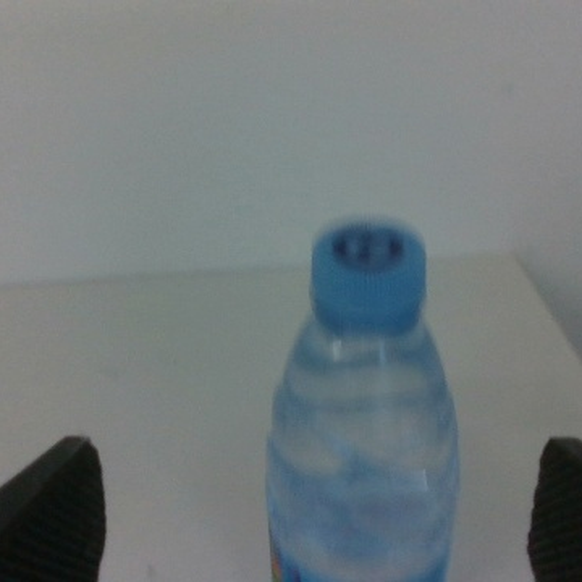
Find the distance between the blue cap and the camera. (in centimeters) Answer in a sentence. From the lens, the blue cap is about 20.8 centimeters away.
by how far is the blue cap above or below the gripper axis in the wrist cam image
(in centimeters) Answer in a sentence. On the wrist cam picture, the blue cap is away from where the fingers aim, vertically, by 0.9 centimeters up.
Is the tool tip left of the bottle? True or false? true
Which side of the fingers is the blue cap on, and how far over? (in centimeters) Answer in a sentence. To line the gripper up with the blue cap, it needs to move 1.8 centimeters to the right.
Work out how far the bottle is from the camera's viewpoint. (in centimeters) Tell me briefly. The depth at the bottle is 23.2 centimeters.
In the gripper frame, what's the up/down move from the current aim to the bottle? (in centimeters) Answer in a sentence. The up/down move of the end effector in its own frame that lines it up with the bottle is 8.2 centimeters down.
